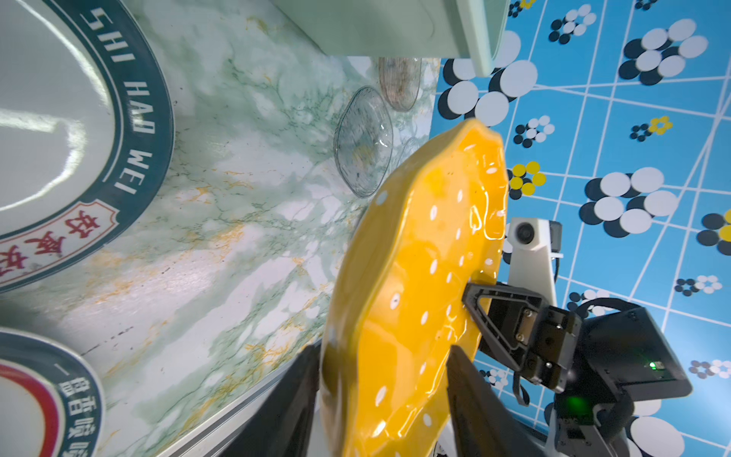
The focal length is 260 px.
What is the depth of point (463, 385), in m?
0.074
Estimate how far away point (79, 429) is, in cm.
17.0
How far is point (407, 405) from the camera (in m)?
0.181
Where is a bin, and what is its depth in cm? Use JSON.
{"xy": [395, 27], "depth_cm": 22.5}
